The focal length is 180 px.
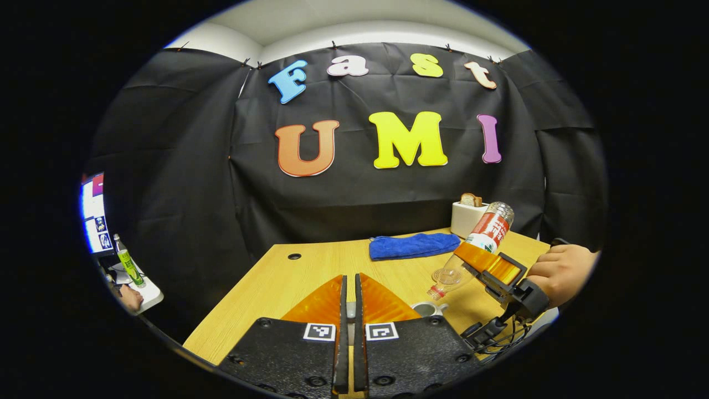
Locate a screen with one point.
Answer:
[93,213]

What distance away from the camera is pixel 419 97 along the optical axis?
681 mm

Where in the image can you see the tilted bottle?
(477, 244)

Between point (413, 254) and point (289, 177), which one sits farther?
point (289, 177)

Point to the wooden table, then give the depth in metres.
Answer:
(287, 283), 0.423 metres

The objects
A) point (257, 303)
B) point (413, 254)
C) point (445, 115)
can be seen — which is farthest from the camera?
point (445, 115)

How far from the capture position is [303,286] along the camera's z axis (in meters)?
0.413

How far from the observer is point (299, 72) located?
0.724 meters

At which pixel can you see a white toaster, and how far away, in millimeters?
[468, 219], 586 millimeters

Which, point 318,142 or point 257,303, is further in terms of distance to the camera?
point 318,142

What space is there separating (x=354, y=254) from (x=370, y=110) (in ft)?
2.338

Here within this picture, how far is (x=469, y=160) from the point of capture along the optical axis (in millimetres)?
671

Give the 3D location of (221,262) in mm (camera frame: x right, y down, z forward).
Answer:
(-591, 307, 595)

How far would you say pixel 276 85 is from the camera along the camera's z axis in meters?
0.732

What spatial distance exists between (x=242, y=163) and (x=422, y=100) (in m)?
0.947

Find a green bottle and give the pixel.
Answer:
(128, 260)

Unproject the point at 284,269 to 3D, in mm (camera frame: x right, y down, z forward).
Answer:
(-220, 246, 509)

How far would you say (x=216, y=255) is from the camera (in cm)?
58.1

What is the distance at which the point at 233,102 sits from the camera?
0.660 meters

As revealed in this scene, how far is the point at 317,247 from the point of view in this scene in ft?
2.311

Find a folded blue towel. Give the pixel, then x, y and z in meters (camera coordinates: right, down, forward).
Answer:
(412,245), at (0.215, 0.170, 0.580)

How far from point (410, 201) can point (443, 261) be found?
32.6cm

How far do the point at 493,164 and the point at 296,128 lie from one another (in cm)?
99.6
